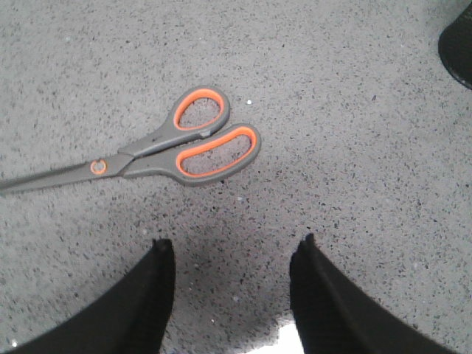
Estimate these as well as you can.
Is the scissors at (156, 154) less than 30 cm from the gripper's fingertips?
yes

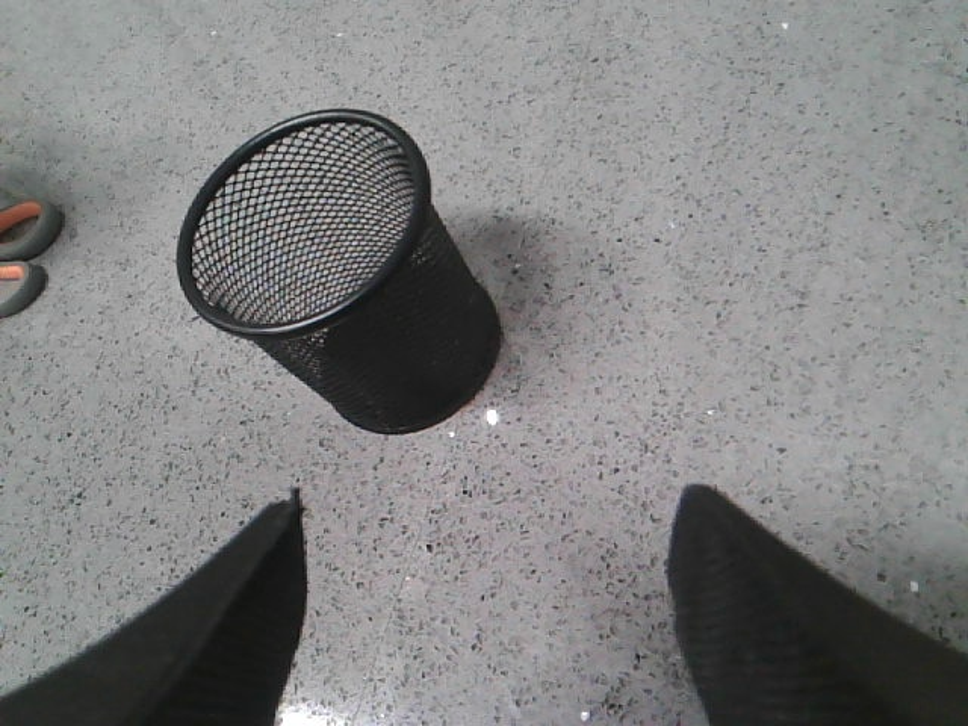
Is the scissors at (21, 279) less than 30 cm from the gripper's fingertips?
no

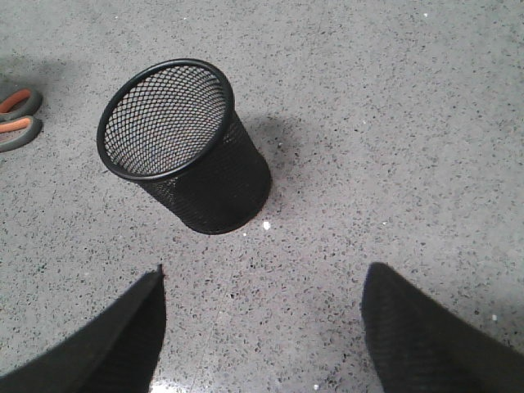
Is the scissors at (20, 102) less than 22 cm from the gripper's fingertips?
no

